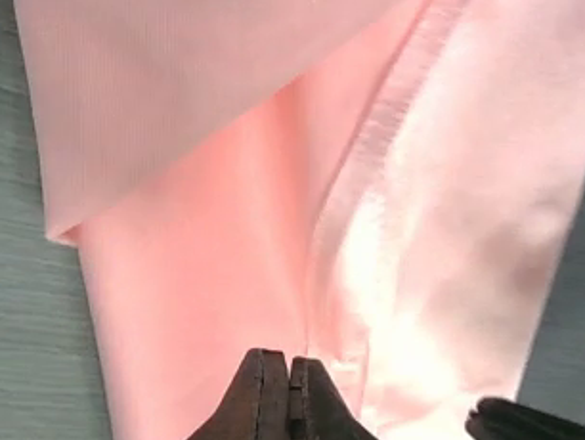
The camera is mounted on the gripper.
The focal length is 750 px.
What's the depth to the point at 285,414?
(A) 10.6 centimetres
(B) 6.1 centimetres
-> (A) 10.6 centimetres
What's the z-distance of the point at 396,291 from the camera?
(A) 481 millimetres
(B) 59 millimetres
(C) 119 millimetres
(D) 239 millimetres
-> (D) 239 millimetres
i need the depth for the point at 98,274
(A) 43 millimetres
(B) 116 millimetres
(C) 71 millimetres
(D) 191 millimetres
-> (D) 191 millimetres
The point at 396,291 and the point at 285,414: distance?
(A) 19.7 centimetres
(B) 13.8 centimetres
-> (B) 13.8 centimetres
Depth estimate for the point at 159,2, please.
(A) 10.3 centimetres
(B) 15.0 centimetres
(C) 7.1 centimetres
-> (B) 15.0 centimetres
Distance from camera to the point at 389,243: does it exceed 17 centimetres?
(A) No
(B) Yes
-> (B) Yes
